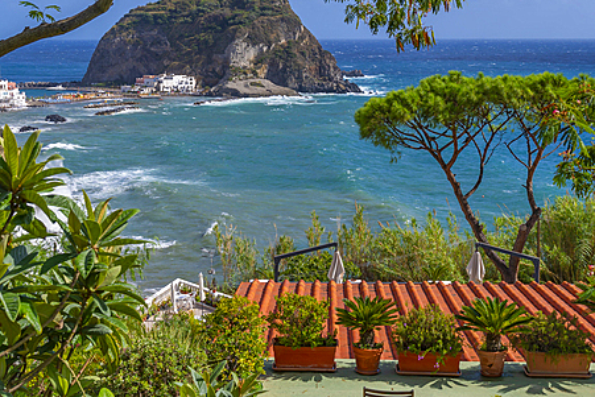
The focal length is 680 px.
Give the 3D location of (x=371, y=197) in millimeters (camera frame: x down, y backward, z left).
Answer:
(-124, -42879, -4644)

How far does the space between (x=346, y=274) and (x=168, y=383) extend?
33.9ft

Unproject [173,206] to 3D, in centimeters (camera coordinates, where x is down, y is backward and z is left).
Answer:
(41, -3829, 696)

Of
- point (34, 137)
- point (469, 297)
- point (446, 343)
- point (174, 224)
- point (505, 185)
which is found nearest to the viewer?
point (34, 137)

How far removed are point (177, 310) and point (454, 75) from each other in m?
11.9

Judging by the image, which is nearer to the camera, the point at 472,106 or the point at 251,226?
the point at 472,106

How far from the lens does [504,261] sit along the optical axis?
1808 centimetres

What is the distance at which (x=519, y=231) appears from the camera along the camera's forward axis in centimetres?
1734

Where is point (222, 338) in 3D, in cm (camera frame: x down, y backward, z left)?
(165, -818, 89)

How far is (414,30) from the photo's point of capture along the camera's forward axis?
19.1 ft

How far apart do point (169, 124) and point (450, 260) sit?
2409 inches

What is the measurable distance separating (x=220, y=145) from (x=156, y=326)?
177 ft

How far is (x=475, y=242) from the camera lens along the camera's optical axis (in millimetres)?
17030

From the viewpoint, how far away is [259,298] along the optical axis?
11.9 meters

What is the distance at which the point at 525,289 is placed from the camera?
502 inches

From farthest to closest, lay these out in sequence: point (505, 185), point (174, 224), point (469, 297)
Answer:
point (505, 185)
point (174, 224)
point (469, 297)

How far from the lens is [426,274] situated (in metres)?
16.5

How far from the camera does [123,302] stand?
2.71m

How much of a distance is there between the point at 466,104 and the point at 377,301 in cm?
957

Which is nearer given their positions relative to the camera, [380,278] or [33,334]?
[33,334]

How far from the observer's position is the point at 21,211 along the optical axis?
8.27 feet

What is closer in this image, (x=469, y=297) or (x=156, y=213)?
(x=469, y=297)

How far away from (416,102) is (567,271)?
229 inches
